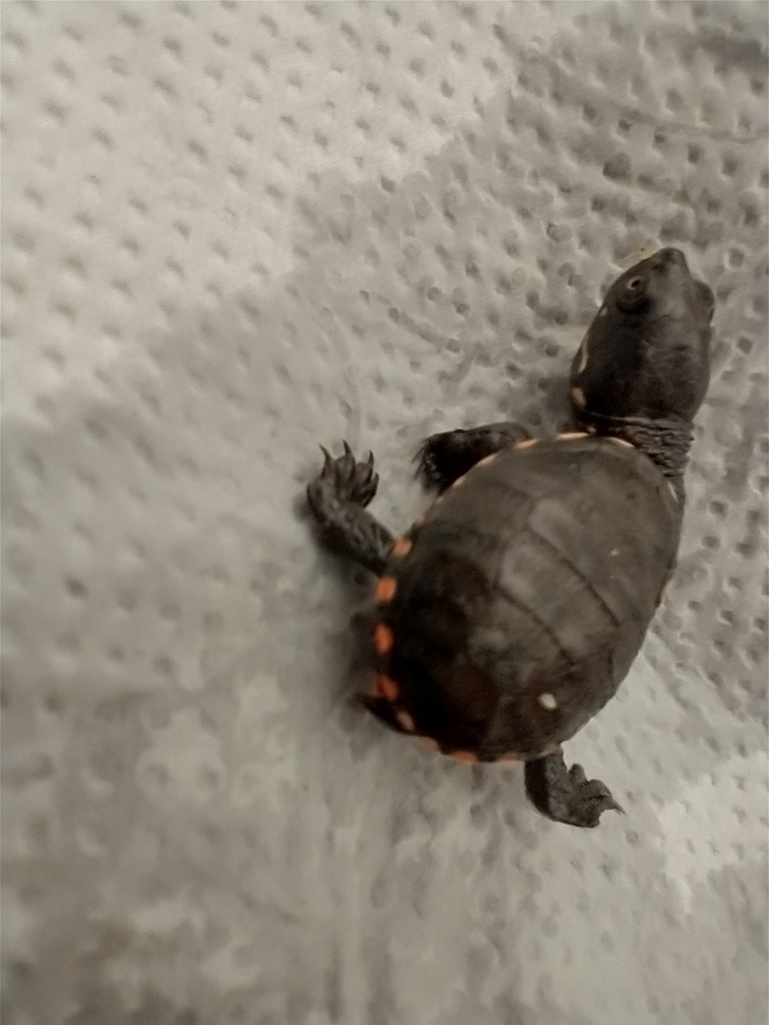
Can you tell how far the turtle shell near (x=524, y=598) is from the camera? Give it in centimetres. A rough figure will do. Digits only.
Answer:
8
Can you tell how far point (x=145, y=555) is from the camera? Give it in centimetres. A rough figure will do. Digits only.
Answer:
8
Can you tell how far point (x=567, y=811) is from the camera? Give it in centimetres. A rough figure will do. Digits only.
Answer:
9
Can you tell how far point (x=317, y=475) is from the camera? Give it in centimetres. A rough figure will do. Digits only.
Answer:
9
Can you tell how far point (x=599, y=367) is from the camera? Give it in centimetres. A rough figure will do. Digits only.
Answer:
10
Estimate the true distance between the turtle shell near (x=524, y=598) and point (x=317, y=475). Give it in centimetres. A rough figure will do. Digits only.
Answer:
2
